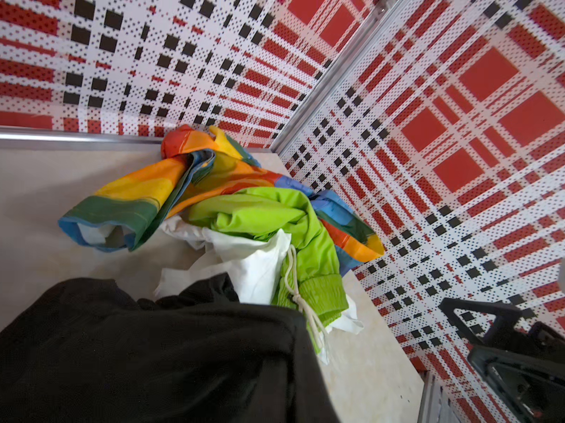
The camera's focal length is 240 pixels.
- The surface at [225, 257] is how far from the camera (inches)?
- It's roughly 13.0 in from the lens.
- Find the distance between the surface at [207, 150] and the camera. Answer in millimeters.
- Looks like 396 mm.
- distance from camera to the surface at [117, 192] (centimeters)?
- It's 30.4 cm away.
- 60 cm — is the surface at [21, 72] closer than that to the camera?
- yes
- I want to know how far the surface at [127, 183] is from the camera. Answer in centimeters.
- I'd say 32.5 cm.
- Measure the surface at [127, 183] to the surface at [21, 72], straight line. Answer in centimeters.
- That's roughly 18.8 cm.
